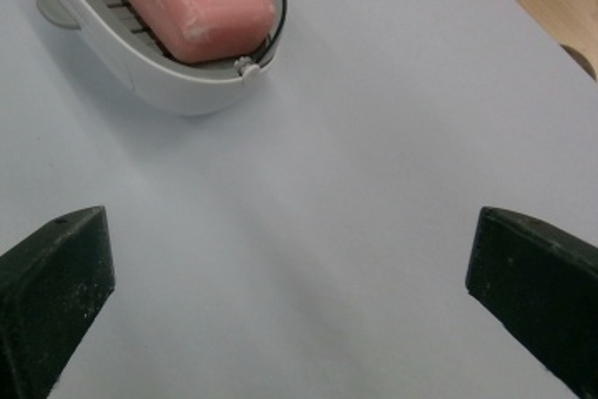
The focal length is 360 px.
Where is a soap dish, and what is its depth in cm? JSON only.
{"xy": [186, 88], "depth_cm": 14.7}
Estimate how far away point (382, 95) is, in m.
0.210
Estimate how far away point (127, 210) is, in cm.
17.9
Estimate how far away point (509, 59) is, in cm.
22.6
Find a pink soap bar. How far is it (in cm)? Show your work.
Position in the image: (208, 29)
Edges: (153, 31), (269, 31)
Size in pixels = 269 - 153 = 116 px
Real size ~ 4.8 cm
Distance = focal length * real size / size in pixels = 360 * 4.8 / 116 = 14.9 cm
